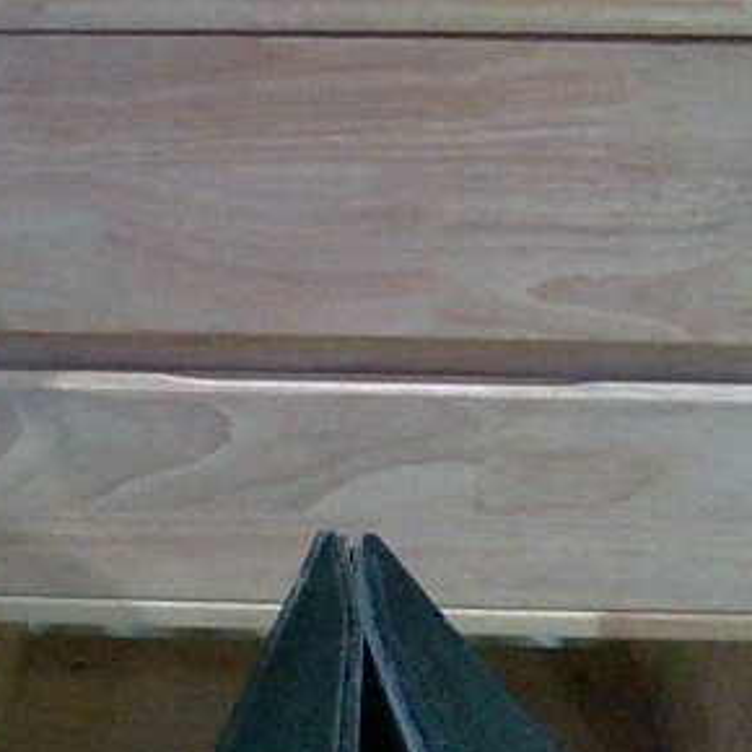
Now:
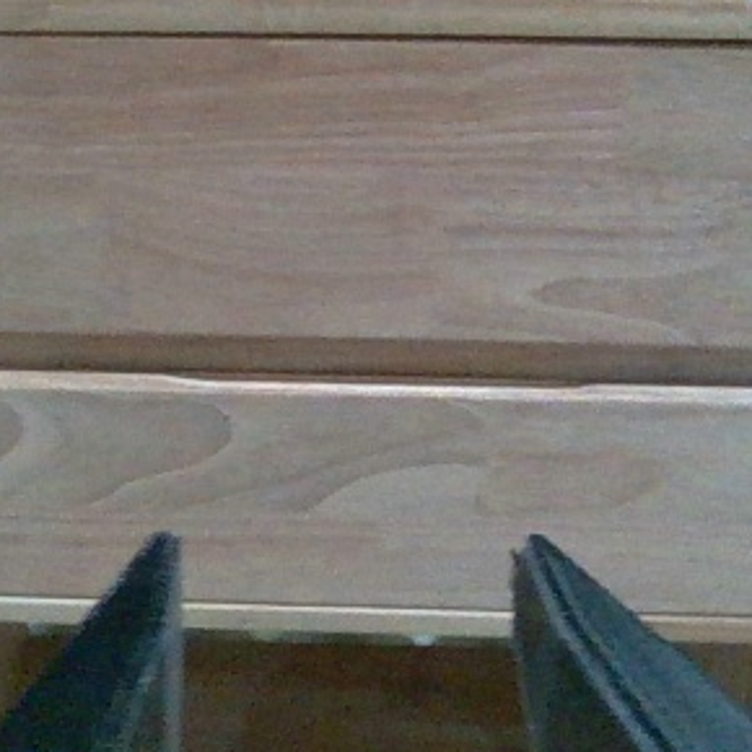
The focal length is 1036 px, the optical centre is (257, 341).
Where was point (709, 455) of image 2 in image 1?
[708, 452]
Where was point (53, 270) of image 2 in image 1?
[50, 269]
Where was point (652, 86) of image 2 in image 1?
[649, 83]
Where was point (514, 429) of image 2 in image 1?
[513, 427]
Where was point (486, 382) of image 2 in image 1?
[484, 380]
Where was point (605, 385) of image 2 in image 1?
[603, 382]
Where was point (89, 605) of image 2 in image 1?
on the gripper
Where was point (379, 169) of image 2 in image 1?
[376, 167]
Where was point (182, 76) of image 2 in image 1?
[179, 74]
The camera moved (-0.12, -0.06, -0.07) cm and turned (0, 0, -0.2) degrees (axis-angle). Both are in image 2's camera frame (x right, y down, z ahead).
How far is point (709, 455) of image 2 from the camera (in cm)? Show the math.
In image 1: (708, 452)
Lens distortion: small
Without the rotation = (708, 452) rotated by (0, 0, 0.2) degrees = (708, 454)
Disparity in x = 708 - 709 = -1 px, too small to triangulate
Estimated depth ~ 47.5 cm
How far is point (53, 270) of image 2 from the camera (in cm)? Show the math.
In image 1: (50, 269)
Lens distortion: small
Without the rotation = (50, 269) rotated by (0, 0, 0.2) degrees = (50, 268)
Disparity in x = 50 - 53 = -3 px, too small to triangulate
Estimated depth ~ 43.5 cm
